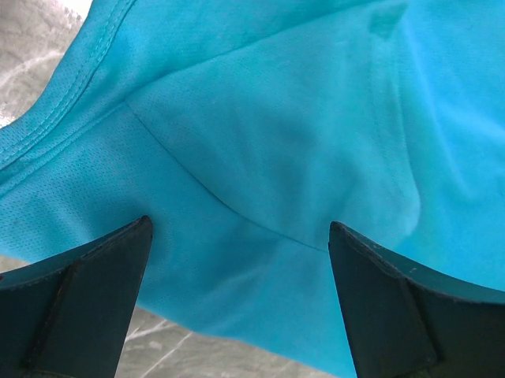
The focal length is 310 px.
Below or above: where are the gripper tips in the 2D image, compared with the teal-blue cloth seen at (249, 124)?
below

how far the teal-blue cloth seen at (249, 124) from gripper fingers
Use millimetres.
54 millimetres

